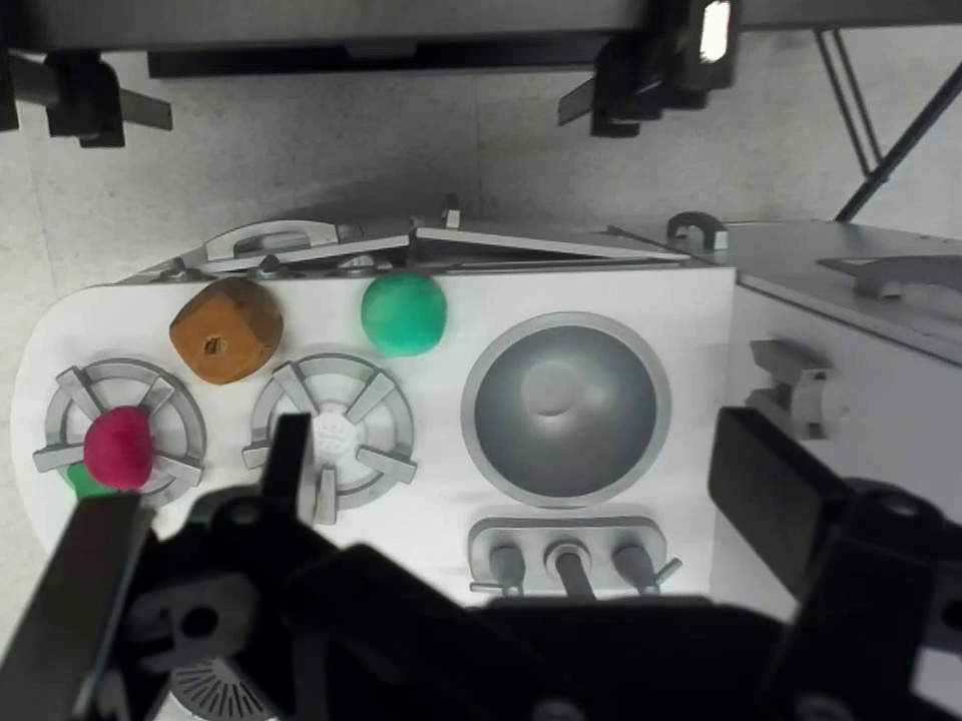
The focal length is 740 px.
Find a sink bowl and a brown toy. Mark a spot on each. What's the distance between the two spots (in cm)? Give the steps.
Sink bowl: at (565, 402), depth ≈ 59.6 cm
Brown toy: at (226, 326), depth ≈ 52.4 cm
Offset in the image plane ≈ 26.5 cm
Depth offset = 59.6 − 52.4 = 7.2 cm
Total distance = √(offset in the image plane² + depth offset²) = √(26.5² + 7.2²) = 27.5 cm
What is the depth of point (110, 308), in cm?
58.3
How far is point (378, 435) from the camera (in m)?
0.593
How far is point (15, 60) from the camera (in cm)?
30.2
